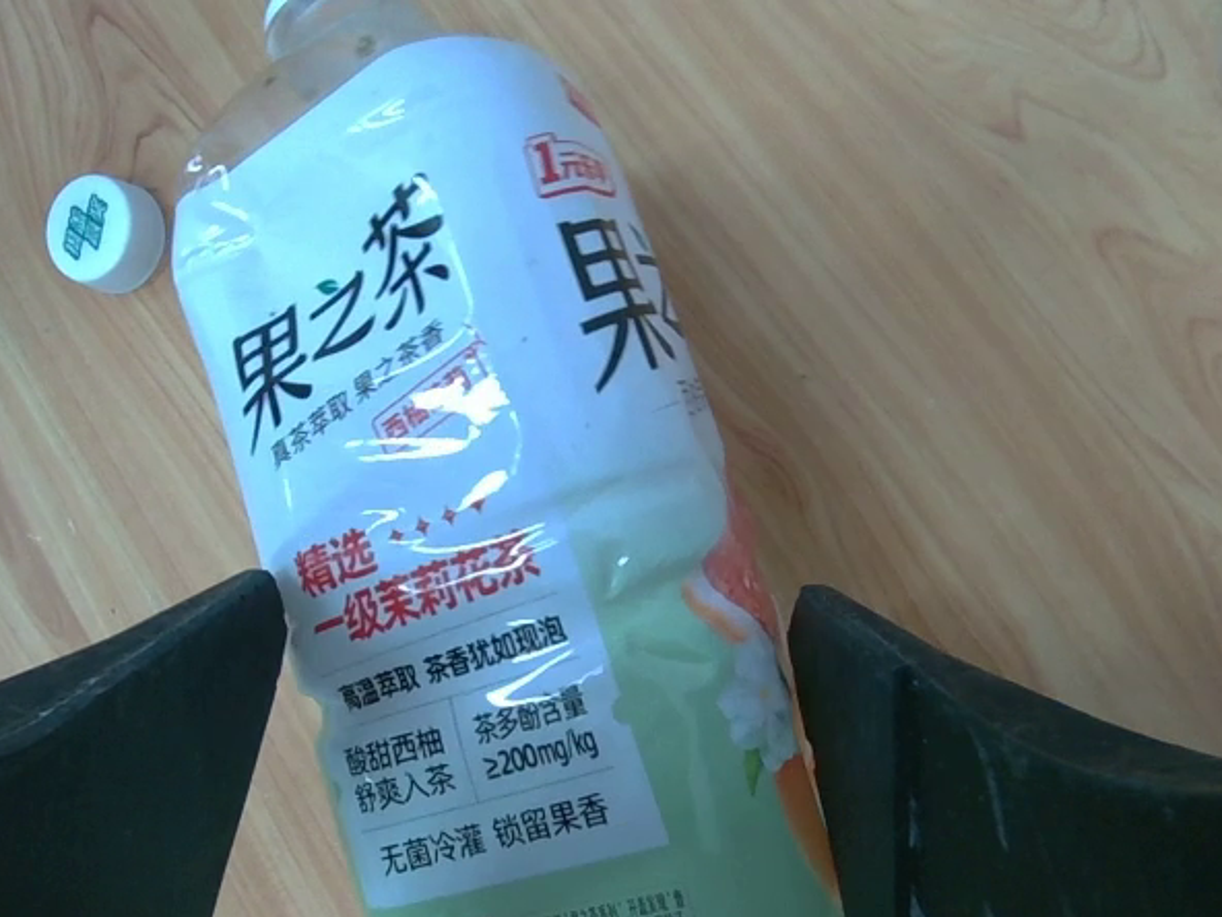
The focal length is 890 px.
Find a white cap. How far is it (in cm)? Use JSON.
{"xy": [106, 217], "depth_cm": 23.1}
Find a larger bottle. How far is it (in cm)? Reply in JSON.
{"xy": [502, 525], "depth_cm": 13.0}
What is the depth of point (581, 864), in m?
0.122
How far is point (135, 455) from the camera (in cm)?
24.3
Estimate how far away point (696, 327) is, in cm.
19.9
